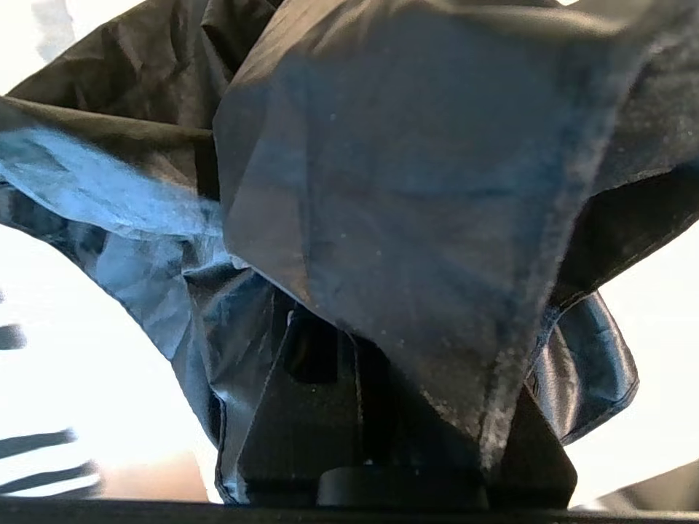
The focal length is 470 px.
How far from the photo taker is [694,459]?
0.495 metres

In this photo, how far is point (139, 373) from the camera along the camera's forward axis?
0.702 meters

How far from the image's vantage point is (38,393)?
2.179ft

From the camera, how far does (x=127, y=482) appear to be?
0.773 m

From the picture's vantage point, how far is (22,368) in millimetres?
641

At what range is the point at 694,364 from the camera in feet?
1.364

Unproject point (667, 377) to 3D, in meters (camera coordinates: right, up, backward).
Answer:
(0.276, -0.100, -0.411)

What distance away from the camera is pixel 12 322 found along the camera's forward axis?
1.999 feet

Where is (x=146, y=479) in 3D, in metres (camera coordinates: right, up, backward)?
(-0.346, -0.370, -0.783)

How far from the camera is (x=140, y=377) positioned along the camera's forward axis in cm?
70.5

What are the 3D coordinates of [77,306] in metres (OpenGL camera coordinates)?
(-0.374, -0.062, -0.632)

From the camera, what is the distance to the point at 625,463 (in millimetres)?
453
